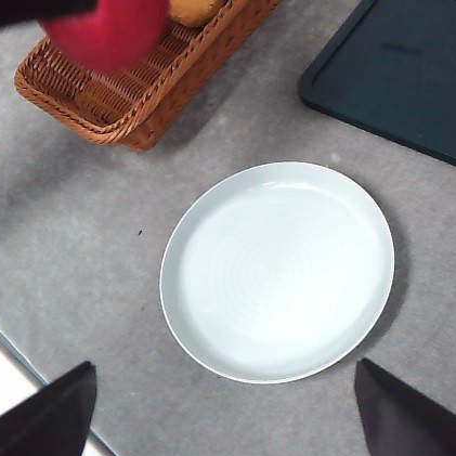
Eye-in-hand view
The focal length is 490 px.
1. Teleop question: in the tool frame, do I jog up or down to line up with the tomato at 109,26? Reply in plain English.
To aim directly at the tomato at 109,26, the end effector must shift, in its own frame, up.
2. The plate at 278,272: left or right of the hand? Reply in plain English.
With respect to the fingers, the plate at 278,272 is located on the right.
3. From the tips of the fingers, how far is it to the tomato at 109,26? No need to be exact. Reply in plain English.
The tomato at 109,26 is located 21 centimetres from the end effector's fingertips.
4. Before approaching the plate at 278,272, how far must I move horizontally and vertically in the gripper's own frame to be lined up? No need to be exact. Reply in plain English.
The in-plane displacement from the gripper axis to the plate at 278,272 amounts to 4 centimetres right and 8 centimetres down.
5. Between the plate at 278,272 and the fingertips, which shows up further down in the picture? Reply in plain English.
In the picture, the fingertips appear further down.
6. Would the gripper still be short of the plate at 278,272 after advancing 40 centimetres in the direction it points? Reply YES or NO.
NO
